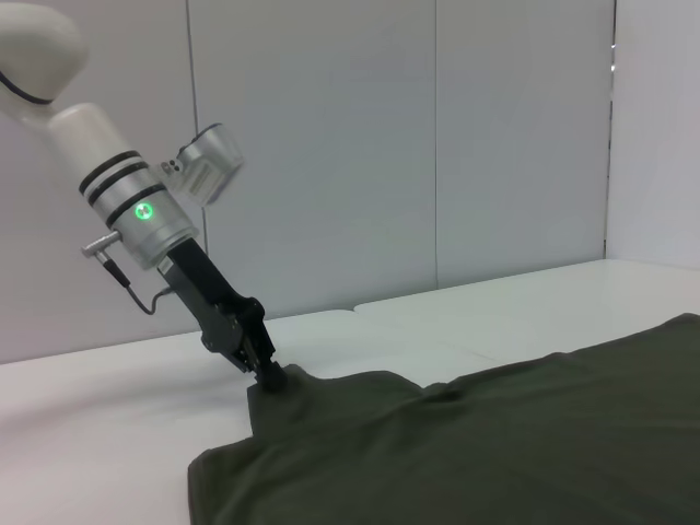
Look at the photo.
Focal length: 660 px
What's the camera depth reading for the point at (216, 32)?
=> Its depth is about 84.7 cm.
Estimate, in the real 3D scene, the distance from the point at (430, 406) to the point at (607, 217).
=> Just about 85.3 cm.
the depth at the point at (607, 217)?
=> 128.3 cm.
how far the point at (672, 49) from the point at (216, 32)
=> About 75.9 cm.
